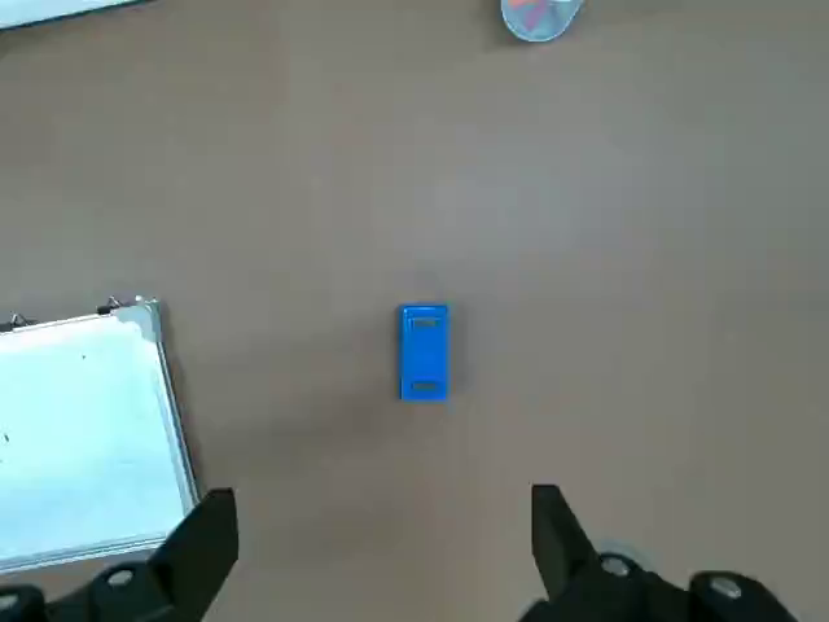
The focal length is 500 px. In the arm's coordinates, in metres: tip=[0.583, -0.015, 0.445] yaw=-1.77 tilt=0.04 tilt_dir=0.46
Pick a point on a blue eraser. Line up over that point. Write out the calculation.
Blue eraser: pixel (424, 323)
Spot straight below the gripper: (419, 332)
Error right in the image: about 0.006 m
Error up in the image: about 0.010 m
Image right, in the arm's axes = (cos(yaw), sin(yaw)) = (cos(-1.77), sin(-1.77)) = (-0.198, -0.980)
Image up, in the arm's axes = (-sin(yaw), cos(yaw)) = (0.980, -0.198)
Move = error right * image right + error up * image up = 0.006 * (-0.198, -0.980) + 0.010 * (0.980, -0.198) = (0.009, -0.008) m
New position = tip + move = (0.583, -0.015) + (0.009, -0.008) = (0.592, -0.023) m
Distance to move = sqrt(0.009^2 + (-0.008)^2) = 0.012 m
Lined up before moving (within 0.02 m)? 0.012 < 0.02, so yes
